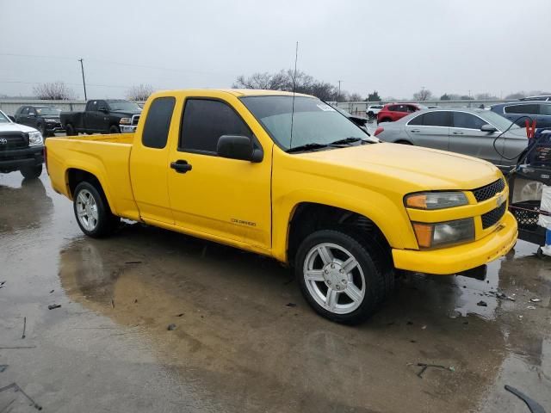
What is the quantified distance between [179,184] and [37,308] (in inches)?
65.9

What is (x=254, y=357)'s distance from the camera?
3.13m

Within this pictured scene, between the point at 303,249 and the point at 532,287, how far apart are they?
7.81 ft

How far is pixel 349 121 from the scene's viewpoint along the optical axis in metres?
4.87

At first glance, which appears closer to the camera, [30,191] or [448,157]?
[448,157]

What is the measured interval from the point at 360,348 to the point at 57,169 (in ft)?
15.8

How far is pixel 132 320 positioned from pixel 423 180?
257 centimetres

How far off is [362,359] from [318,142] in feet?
6.36

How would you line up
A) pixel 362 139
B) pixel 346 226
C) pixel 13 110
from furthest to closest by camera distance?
1. pixel 13 110
2. pixel 362 139
3. pixel 346 226

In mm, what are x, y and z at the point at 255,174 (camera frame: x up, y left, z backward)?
(278, 174, -3807)

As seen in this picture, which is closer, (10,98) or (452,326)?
(452,326)

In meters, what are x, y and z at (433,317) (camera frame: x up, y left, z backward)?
(-0.93, -1.33, -3.72)

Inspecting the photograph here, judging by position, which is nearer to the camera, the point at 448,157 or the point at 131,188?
the point at 448,157

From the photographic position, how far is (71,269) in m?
4.78

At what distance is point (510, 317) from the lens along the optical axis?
372 cm

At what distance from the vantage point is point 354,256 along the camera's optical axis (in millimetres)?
3361

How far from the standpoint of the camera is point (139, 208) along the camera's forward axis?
4996 mm

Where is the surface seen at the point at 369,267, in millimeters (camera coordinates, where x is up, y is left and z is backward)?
(-450, -699, -3273)

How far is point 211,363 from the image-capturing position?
3.07 m

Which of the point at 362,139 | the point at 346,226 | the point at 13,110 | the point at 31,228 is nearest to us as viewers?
the point at 346,226

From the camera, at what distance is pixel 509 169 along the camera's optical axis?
17.5ft

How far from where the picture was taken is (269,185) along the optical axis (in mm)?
3713

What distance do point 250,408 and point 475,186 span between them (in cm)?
223
